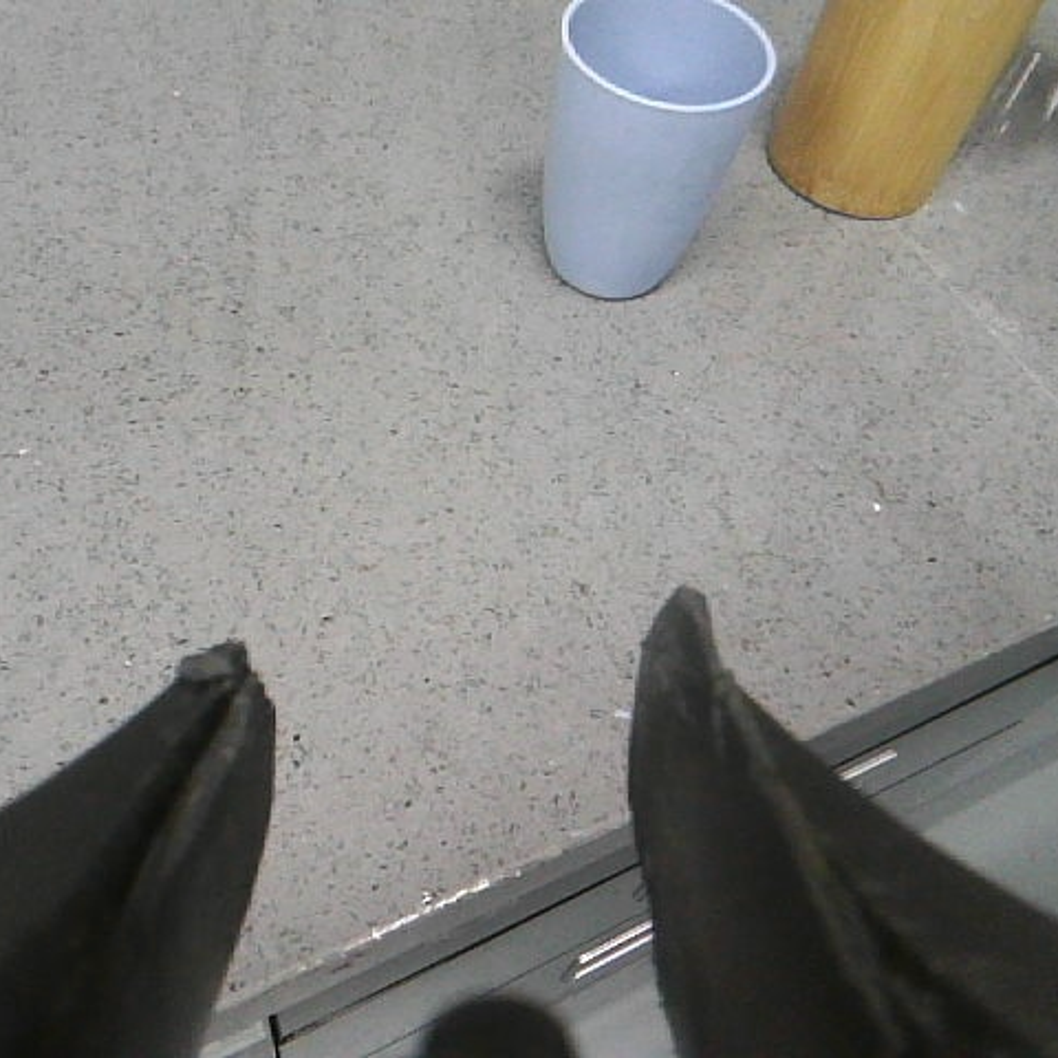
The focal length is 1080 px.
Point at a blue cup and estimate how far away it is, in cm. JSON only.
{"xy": [662, 78], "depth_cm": 43.1}
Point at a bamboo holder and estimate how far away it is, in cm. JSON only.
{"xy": [898, 76], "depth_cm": 45.1}
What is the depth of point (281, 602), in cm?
36.2
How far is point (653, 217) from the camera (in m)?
0.412
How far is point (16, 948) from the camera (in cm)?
6.4
